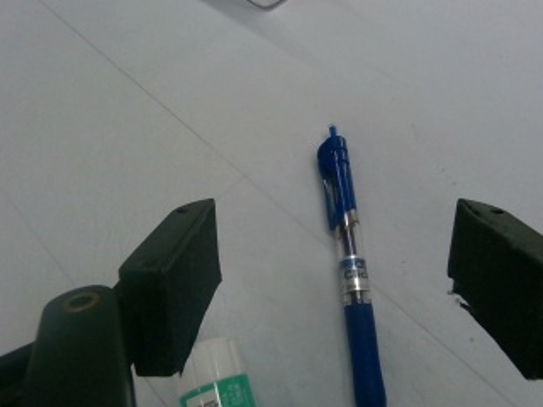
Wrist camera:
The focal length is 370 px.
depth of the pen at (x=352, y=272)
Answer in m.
Around 0.16m.
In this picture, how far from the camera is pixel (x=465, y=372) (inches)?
Around 6in.
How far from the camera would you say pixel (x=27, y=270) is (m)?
Around 0.18m.
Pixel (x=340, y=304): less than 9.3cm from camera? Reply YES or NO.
NO.
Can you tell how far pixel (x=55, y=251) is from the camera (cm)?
Around 18cm.
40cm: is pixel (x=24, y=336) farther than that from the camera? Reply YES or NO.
NO.
